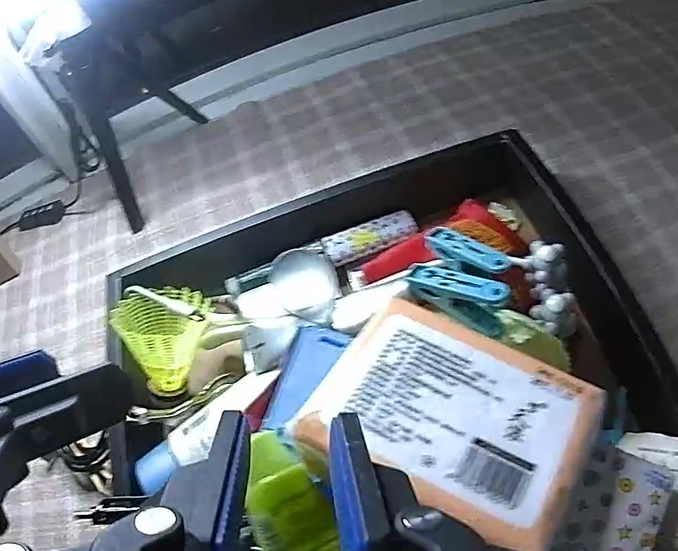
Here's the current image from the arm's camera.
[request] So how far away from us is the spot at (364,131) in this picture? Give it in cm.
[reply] ~44.2 cm
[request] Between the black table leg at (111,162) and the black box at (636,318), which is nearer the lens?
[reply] the black box
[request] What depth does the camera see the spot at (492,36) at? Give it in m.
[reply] ~0.495 m
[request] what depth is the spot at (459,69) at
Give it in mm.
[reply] ~469 mm
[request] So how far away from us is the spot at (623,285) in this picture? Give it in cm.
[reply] ~26.1 cm
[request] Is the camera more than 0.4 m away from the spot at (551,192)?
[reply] no
